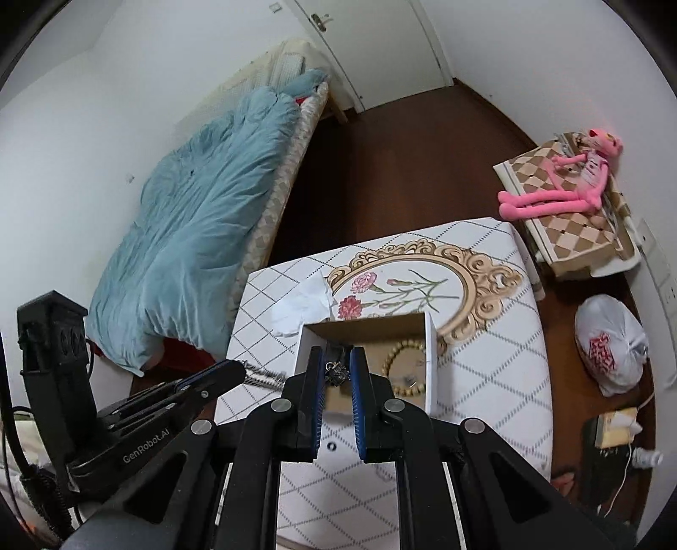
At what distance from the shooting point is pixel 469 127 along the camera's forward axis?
1177 mm

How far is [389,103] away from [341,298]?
6.971 feet

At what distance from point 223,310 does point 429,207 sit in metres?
0.897

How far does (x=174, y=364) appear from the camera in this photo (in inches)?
32.23

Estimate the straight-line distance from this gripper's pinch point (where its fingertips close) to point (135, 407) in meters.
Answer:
0.160

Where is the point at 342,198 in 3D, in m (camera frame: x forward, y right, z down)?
(1.333, 0.028, -0.474)

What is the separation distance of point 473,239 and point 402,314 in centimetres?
19.6

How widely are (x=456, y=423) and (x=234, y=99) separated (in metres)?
2.436

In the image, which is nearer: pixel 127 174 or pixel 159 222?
pixel 159 222

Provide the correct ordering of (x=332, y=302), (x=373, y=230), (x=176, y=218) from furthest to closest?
(x=373, y=230)
(x=176, y=218)
(x=332, y=302)

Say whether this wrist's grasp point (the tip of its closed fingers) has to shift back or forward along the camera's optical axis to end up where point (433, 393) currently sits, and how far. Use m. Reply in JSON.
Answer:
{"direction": "forward", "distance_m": 0.121}

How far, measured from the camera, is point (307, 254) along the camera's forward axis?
1.238 m

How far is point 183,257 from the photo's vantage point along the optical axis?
52.0 cm

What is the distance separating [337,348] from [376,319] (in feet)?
0.235

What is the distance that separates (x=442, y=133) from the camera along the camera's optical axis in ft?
4.118

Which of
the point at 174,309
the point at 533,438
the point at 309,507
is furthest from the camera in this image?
the point at 174,309

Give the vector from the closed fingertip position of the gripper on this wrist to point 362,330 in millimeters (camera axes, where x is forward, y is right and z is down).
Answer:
(224, 34, 22)

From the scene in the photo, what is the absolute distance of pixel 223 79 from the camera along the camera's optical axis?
1.598 m

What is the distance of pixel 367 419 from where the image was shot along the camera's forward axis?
0.071 meters

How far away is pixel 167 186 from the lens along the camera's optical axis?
1.454 metres

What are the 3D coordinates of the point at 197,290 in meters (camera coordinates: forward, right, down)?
(0.501, -0.298, 0.006)

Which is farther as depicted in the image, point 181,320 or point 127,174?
point 127,174

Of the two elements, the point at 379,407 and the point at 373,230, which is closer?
the point at 379,407

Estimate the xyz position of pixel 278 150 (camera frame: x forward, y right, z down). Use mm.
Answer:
(843, -215, -502)

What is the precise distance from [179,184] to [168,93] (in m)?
1.307

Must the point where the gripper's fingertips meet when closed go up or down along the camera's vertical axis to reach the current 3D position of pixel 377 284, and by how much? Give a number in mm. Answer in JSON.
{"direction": "up", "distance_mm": 42}

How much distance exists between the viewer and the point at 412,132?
4.559 feet
